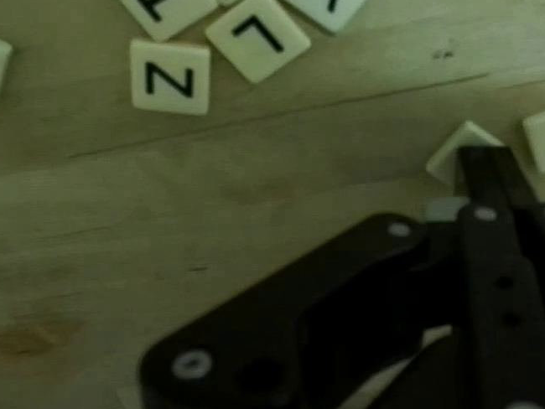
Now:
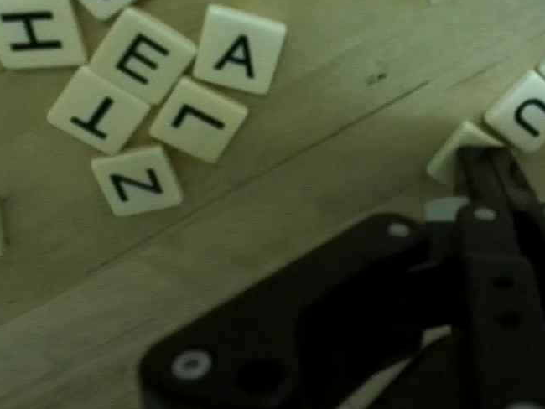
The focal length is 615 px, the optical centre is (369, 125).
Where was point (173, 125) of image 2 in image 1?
[232, 32]
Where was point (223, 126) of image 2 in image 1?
[281, 51]
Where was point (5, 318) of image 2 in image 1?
out of view
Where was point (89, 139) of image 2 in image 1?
[141, 17]
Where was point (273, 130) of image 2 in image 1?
[324, 72]
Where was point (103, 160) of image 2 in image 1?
[146, 44]
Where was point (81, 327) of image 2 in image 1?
[41, 211]
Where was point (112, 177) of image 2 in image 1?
[148, 64]
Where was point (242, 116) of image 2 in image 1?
[304, 47]
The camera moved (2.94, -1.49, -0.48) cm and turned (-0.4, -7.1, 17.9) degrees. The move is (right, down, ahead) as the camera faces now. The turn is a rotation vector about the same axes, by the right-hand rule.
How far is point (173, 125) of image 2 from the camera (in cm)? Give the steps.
Match in image 1: (232, 32)
Lens distortion: small
With the camera's turn undone = (232, 32) rotated by (0.4, 7.1, -17.9) degrees = (287, 64)
Parallax in x = 287 − 173 = 114 px
Pixels from centre = 287 − 369 = -82 px
Depth = (focal length × move right − pixels from centre × move ahead) ÷ parallax = (615 × 2.94 − (-82) × (-0.48)) ÷ 114 = (1808.1 − 39.36) ÷ 114 = 1768.74 ÷ 114 = 15.5 cm
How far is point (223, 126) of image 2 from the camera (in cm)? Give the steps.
Match in image 1: (281, 51)
Lens distortion: small
With the camera's turn undone = (281, 51) rotated by (0.4, 7.1, -17.9) degrees = (338, 66)
Parallax in x = 338 − 223 = 115 px
Pixels from centre = 338 − 369 = -31 px
Depth = (focal length × move right − pixels from centre × move ahead) ÷ parallax = (615 × 2.94 − (-31) × (-0.48)) ÷ 115 = (1808.1 − 14.88) ÷ 115 = 1793.22 ÷ 115 = 15.6 cm
